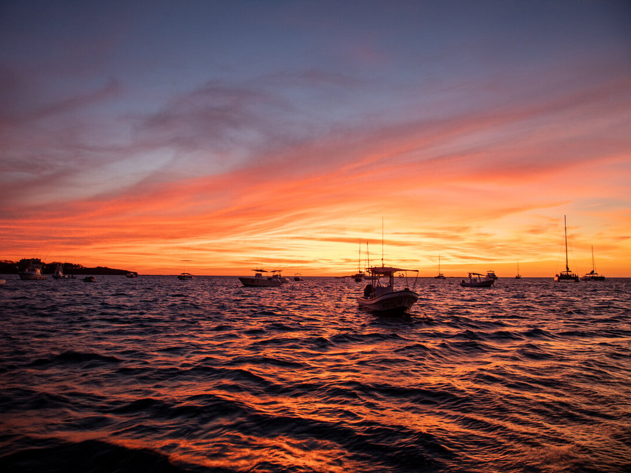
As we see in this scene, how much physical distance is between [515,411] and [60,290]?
84.2 meters

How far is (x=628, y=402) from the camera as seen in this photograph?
10.3 metres

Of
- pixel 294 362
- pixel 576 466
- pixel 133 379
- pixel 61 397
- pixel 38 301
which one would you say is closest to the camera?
pixel 576 466

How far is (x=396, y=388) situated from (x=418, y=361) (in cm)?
445

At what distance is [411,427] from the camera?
8559 millimetres

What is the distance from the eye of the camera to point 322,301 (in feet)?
188

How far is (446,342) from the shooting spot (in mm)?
20472

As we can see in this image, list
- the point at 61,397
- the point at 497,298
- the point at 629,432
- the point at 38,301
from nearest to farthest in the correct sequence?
1. the point at 629,432
2. the point at 61,397
3. the point at 38,301
4. the point at 497,298

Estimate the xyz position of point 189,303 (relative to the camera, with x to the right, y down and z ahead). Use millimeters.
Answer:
(-17750, 9509, 47622)

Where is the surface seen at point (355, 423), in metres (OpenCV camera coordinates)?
(1.04, 4.86, 8.72)

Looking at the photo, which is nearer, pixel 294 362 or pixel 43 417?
pixel 43 417

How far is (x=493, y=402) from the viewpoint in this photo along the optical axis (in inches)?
406

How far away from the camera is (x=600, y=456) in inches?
281

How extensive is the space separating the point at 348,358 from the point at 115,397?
32.8 ft

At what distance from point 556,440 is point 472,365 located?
7.43 meters

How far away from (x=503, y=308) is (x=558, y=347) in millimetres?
28532

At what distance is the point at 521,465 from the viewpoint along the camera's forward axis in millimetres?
6736

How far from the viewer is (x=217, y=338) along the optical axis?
68.4 feet

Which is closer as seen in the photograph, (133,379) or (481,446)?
(481,446)

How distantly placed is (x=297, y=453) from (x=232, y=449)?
1.40 metres

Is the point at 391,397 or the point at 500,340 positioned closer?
the point at 391,397

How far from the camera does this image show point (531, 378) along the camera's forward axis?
42.3ft

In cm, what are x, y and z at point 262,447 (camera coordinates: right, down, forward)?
(-116, 466, 740)
